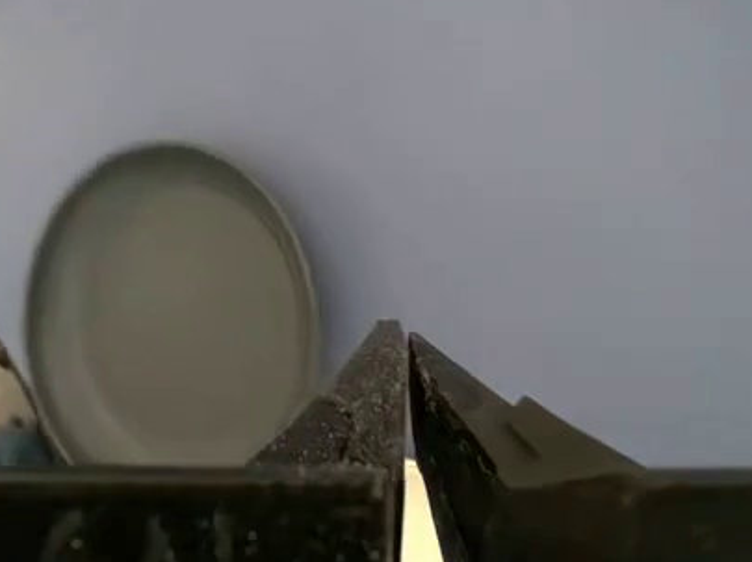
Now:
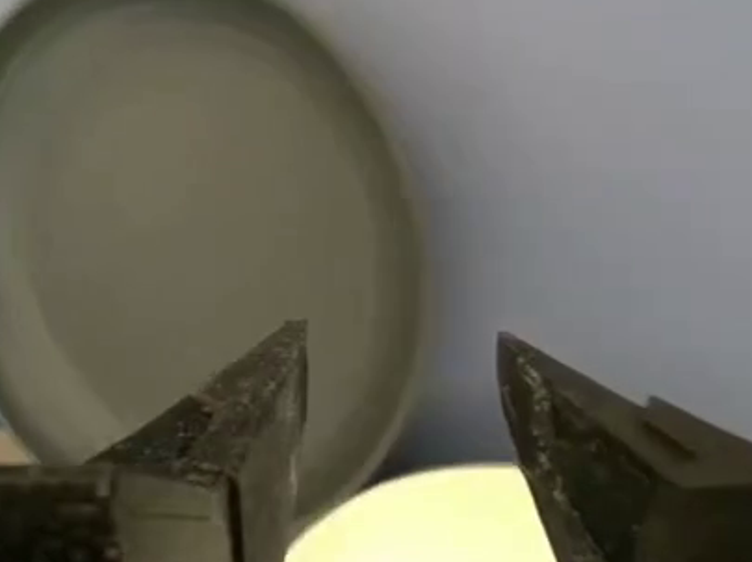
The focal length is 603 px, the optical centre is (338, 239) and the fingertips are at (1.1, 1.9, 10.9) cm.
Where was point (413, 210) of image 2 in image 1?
[314, 321]
